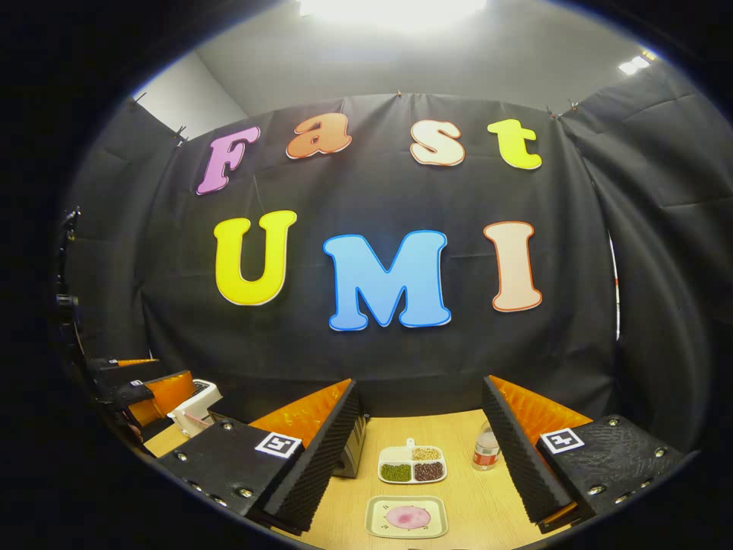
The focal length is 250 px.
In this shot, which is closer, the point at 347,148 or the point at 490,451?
the point at 490,451

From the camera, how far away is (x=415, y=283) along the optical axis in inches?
23.44

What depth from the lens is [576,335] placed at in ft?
1.621

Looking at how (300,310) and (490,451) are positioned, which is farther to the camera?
(300,310)

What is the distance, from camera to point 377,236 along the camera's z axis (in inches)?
24.23

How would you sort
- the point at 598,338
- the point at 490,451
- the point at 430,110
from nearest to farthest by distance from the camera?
1. the point at 490,451
2. the point at 598,338
3. the point at 430,110

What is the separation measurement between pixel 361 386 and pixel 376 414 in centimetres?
13.5

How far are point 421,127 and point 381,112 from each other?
0.157 m

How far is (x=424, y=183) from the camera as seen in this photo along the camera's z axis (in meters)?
0.595

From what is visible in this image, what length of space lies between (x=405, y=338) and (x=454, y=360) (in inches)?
6.02

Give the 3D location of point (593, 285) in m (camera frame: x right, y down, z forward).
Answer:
(0.642, 0.030, 0.472)

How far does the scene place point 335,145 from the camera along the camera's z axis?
0.646 m

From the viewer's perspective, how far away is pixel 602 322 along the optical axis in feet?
1.497

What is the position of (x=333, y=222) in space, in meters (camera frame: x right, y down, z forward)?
(-0.092, -0.157, 0.637)

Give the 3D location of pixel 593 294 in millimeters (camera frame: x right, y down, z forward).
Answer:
(644, 61, 471)

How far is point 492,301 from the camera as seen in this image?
56.2 centimetres

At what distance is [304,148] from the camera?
0.665 metres

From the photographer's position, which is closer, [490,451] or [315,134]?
[490,451]

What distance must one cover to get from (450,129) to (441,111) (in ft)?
0.348

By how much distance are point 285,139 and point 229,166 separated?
0.739ft

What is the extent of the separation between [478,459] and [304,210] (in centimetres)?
82.8

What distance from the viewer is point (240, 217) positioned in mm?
685

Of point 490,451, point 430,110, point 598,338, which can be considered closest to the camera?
point 490,451
